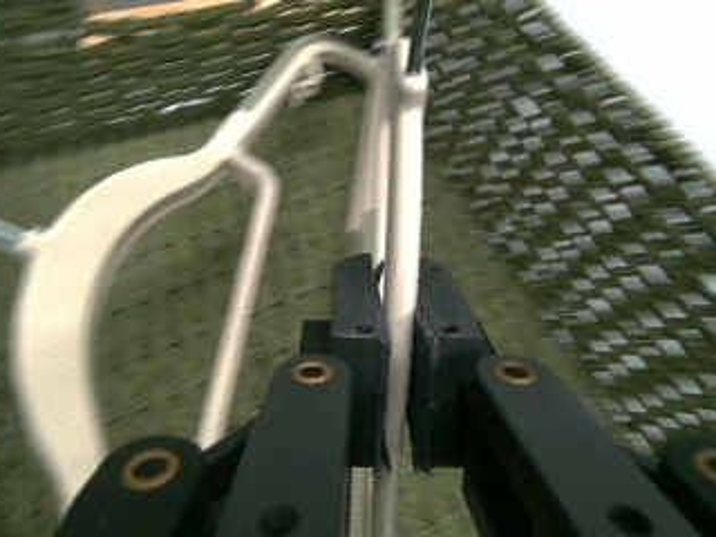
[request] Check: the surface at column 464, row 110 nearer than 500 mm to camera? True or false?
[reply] true
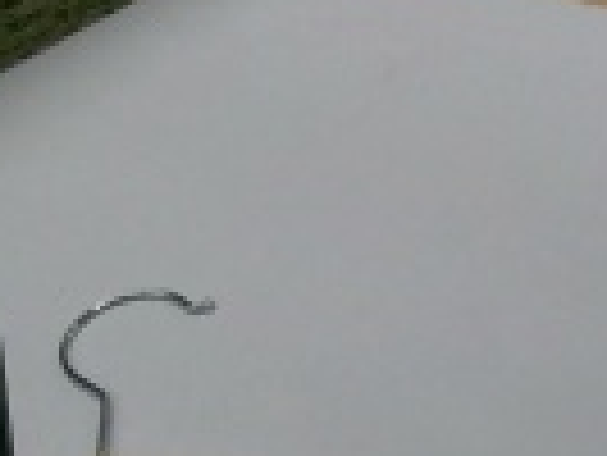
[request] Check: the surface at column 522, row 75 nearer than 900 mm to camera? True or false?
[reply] true
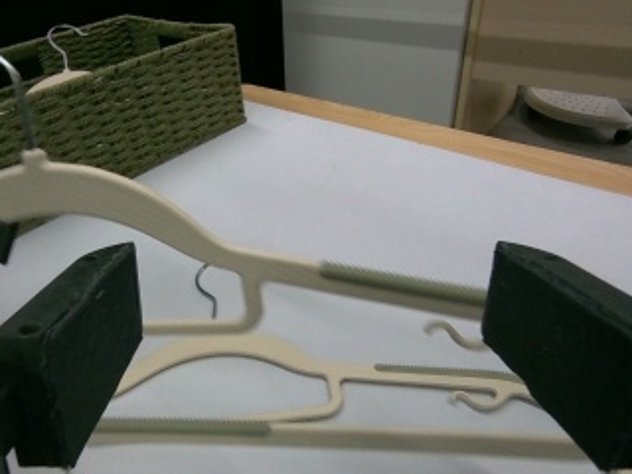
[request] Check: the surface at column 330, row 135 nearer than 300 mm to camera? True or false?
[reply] false
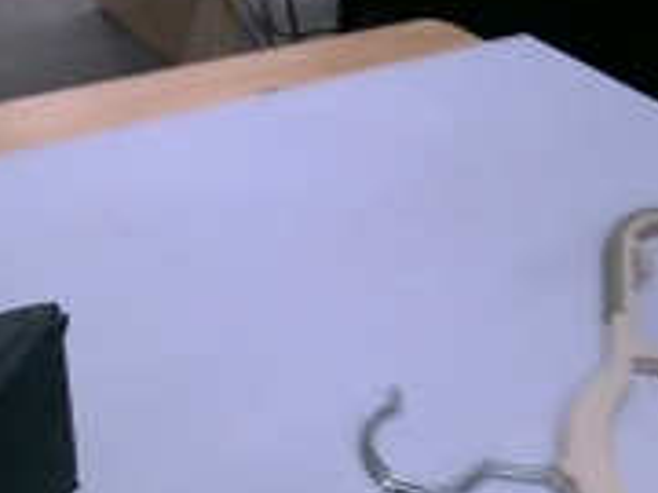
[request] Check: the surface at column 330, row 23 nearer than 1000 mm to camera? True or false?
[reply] false
